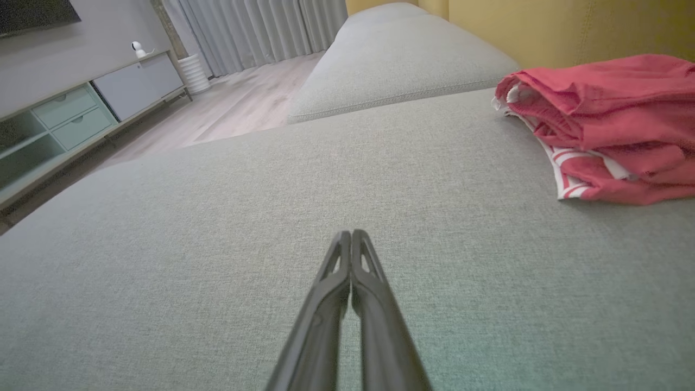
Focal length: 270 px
Operator: What's the distance from my viewpoint to the low cabinet located at column 81, row 114, in mm? A rough figure will do.
Robot: roughly 1713 millimeters
Operator: The spot at column 190, row 207 and the spot at column 506, row 233: distance, in mm? A rough figure will do.
Robot: roughly 302 millimeters
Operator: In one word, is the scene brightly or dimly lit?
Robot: Brightly
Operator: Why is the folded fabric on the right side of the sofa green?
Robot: It is red, not green.
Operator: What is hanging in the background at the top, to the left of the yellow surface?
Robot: It is a grey curtain.
